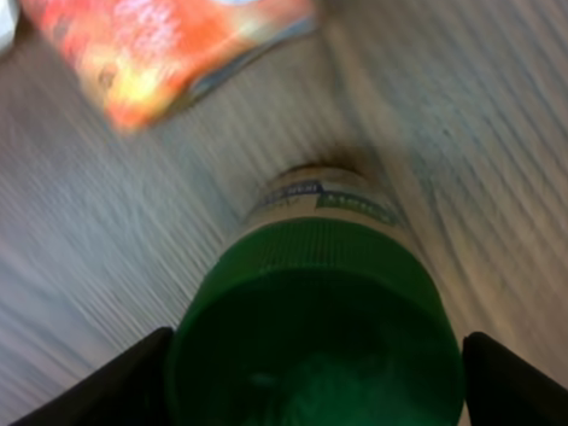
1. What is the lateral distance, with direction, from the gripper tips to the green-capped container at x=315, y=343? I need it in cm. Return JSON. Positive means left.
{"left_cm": 0.3}
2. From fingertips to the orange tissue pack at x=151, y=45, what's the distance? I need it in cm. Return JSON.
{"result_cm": 9.9}
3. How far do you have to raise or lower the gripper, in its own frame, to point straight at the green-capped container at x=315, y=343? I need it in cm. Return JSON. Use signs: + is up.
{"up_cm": 1.4}
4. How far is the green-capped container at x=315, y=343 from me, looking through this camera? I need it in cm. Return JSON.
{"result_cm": 7.8}
